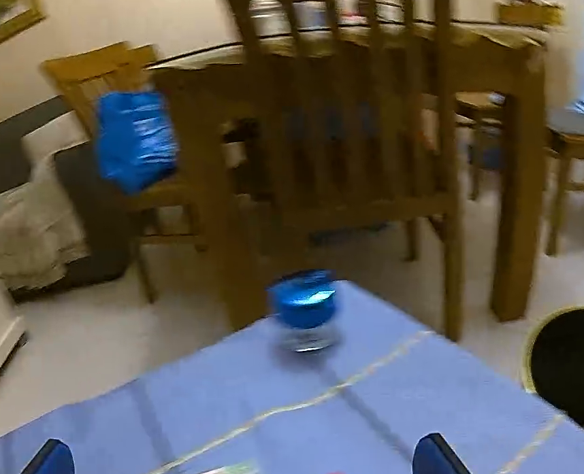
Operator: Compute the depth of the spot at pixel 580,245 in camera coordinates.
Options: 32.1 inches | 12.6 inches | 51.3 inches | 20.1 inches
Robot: 51.3 inches
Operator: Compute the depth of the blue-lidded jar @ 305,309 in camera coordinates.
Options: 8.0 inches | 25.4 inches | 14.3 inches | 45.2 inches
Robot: 14.3 inches
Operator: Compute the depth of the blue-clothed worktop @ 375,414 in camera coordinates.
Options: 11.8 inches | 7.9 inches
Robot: 11.8 inches
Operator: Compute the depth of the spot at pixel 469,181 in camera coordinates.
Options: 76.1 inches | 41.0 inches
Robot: 76.1 inches
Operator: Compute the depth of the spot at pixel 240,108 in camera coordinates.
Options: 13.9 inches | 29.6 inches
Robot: 29.6 inches
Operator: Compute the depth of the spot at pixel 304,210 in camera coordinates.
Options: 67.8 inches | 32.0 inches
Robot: 32.0 inches
